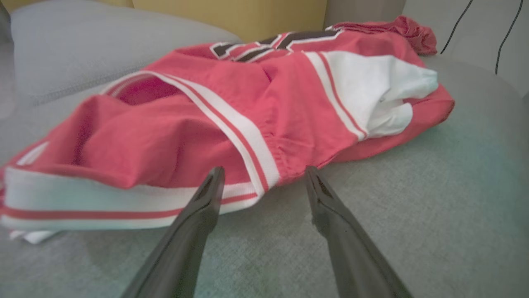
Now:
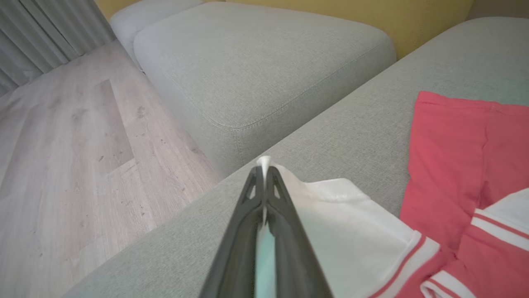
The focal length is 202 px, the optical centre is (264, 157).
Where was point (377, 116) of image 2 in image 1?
hidden
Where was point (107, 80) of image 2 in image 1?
out of view
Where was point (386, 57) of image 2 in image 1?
hidden
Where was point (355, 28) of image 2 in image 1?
[223, 29]
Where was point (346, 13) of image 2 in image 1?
[224, 20]
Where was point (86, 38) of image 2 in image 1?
out of view
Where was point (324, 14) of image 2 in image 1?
[210, 21]
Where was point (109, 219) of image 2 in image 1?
out of view
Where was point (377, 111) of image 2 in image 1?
hidden
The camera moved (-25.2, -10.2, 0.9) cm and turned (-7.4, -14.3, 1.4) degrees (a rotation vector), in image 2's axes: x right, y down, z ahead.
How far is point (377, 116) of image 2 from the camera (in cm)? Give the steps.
In image 1: hidden, so can't triangulate
Depth by eye ≈ 28.9 cm
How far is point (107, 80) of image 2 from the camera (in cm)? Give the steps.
In image 1: out of view, so can't triangulate
Depth by eye ≈ 163.5 cm
